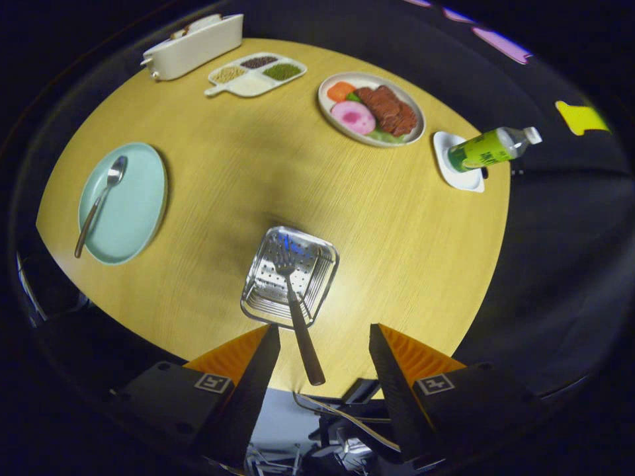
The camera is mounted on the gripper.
Query: depth from camera for the round wooden table at column 219, row 198
Roughly is fine.
Result: Maybe 278 mm.
Query: Estimate how far from the lens the white coaster at column 445, row 173 is. Roughly is fine.
Result: I'd estimate 328 mm.
Query: Need depth of the green bottle at column 491, row 149 from the camera. Roughly is fine.
Result: 223 mm or so.
Query: Looking at this photo, what's the depth of the spot at pixel column 249, row 100? Roughly is fine.
Result: The spot at pixel column 249, row 100 sits about 291 mm away.
Query: What's the z-distance of the spot at pixel column 378, row 262 from the camera? Roughly is fine.
Result: 302 mm or so.
